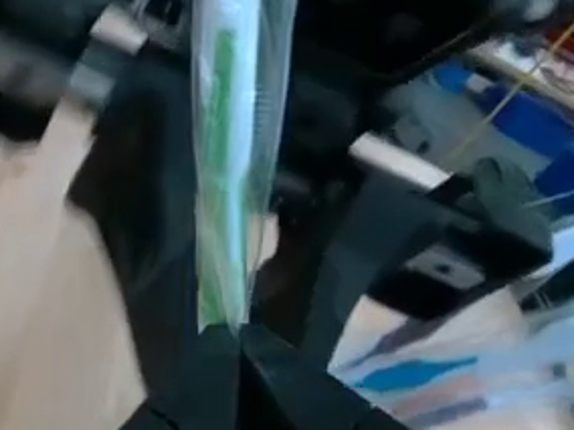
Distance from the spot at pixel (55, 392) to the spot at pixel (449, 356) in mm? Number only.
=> 190
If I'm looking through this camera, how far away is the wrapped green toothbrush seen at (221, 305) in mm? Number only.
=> 106
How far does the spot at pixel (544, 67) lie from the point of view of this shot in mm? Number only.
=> 2394
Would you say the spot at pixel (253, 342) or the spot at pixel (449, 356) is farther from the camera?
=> spot at pixel (449, 356)
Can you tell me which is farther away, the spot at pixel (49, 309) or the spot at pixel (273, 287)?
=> spot at pixel (49, 309)
